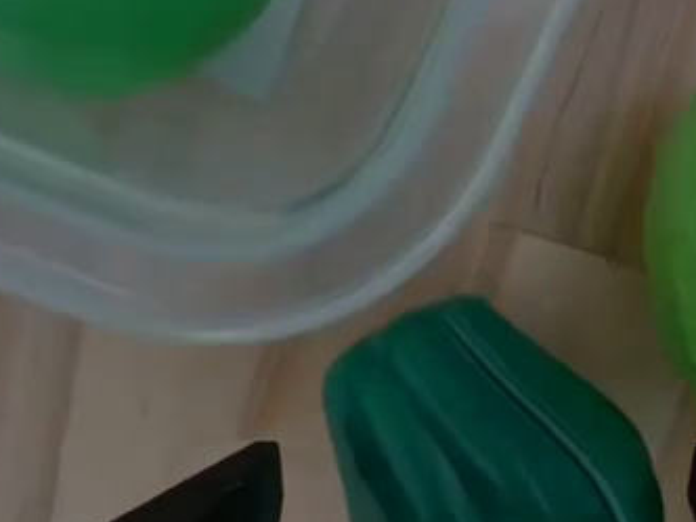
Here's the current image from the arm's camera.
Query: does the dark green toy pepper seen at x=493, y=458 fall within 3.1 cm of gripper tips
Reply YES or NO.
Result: YES
